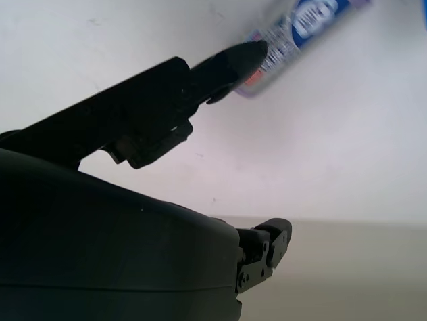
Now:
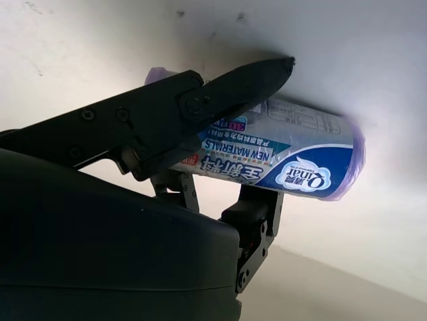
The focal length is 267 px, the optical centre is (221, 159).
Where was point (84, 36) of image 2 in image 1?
[119, 21]
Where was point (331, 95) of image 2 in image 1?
out of view
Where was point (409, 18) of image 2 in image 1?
out of view
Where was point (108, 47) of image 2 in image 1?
[135, 22]
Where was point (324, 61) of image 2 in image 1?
out of view
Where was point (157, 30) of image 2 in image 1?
out of view
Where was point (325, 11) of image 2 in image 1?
out of view
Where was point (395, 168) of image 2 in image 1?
[364, 31]
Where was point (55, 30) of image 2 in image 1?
[99, 26]
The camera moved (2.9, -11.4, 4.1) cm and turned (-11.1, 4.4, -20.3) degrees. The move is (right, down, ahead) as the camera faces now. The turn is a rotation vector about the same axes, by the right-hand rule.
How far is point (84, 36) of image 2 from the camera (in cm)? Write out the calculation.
Same point in image 1: (119, 21)
Lens distortion: small
Without the rotation = (119, 21) rotated by (11.1, -4.4, 20.3) degrees = (153, -95)
Shift in y = -95 - 36 = -131 px
Pixels from centre = -95 - 159 = -254 px
Depth = (focal length * move down - pixels from centre * move ahead) / shift = (267 * (-11.4) - (-254) * 4.1) / (-131) = (-3043.8 - (-1041.4)) / (-131) = -2002.4 / (-131) = 15.3 cm
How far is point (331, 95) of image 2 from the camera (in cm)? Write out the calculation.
Same point in image 1: out of view, so can't triangulate
Depth: about 14.0 cm
